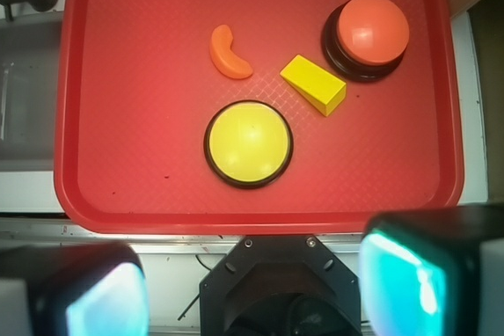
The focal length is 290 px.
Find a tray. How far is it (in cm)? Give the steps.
Position in the image: (142, 90)
Opposite edges: (59, 90), (456, 90)
Apparent size = 456 − 59 = 397 px
Physical size ≈ 41.3 cm
Distance = focal length × physical size ÷ apparent size = 290 × 41.3 ÷ 397 = 30.2 cm
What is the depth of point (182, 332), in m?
0.286
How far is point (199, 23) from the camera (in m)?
0.307
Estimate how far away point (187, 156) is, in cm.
29.7
